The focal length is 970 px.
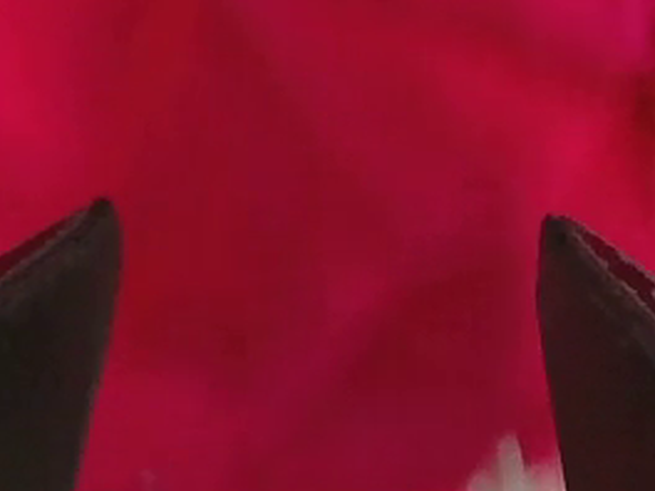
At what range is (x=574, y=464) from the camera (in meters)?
0.13

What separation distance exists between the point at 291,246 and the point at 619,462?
0.340ft

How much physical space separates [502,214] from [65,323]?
0.10 metres

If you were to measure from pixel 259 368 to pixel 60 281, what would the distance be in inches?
3.15

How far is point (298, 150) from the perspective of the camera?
194 millimetres

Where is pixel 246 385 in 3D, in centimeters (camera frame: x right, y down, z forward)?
(-1.6, 2.7, 20.0)

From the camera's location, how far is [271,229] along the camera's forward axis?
19.8 centimetres

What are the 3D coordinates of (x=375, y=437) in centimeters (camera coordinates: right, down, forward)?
(1.0, 4.0, 20.9)

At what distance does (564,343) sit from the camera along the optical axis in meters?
0.13

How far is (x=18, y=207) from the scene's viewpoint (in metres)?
0.19

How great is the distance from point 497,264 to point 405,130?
0.03m

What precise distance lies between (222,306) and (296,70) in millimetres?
50

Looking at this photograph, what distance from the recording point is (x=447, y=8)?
0.19 metres

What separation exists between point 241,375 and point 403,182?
5.0 cm

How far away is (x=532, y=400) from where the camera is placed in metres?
0.21

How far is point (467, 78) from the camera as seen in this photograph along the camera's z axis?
193 millimetres

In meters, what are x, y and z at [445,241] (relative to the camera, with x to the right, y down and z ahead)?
(0.024, -0.001, 0.195)

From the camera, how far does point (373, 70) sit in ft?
0.62
